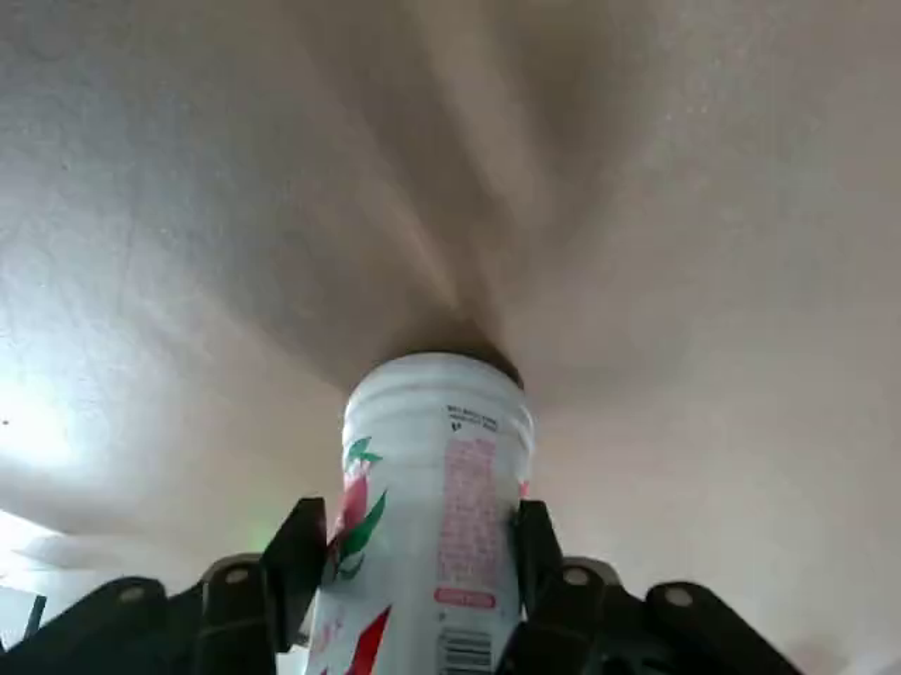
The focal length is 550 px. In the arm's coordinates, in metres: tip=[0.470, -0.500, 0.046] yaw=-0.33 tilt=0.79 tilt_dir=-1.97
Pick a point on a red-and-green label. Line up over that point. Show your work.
Red-and-green label: at (446, 522)
Where the gripper would land: (439, 370)
Gap right in the picture ≈ 0.008 m
Gap up in the picture ≈ 0.021 m, after correcting for the viewing angle (in raw pixels, the point is below the landing spot)
Picture right, in the arm's axes = (cos(yaw), sin(yaw)) = (cos(-0.33), sin(-0.33)) = (0.946, -0.324)
Picture up, in the arm's axes = (-sin(yaw), cos(yaw)) = (0.324, 0.946)
Move = gap right × picture right + gap up × picture up = 0.008 × (0.946, -0.324) + 0.021 × (0.324, 0.946) = (0.014, 0.017) m
New position = tip + move = (0.470, -0.500) + (0.014, 0.017) = (0.484, -0.483) m
Distance to move = √(0.014² + 0.017²) = 0.022 m
Already lined up (within 0.02 m)? 0.022 ≥ 0.02, so no
